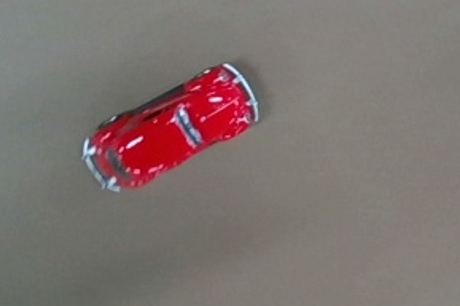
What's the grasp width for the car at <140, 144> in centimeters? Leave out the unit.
4.6
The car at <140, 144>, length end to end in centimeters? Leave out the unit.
12.1
